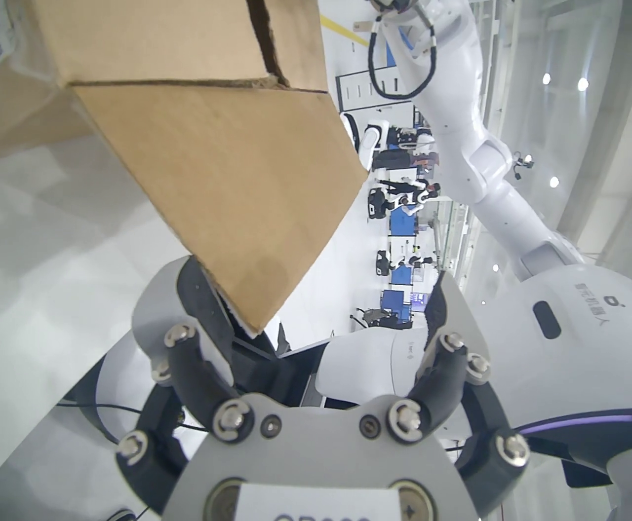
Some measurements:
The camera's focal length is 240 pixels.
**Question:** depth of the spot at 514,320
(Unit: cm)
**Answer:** 36.8 cm

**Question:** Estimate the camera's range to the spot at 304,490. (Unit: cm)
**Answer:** 4.5 cm

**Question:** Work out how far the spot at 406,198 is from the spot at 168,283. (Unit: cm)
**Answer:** 504.3 cm

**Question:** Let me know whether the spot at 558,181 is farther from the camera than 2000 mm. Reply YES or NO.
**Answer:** YES

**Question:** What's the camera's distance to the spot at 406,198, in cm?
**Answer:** 466.8 cm

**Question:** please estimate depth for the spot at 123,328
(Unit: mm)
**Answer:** 234 mm

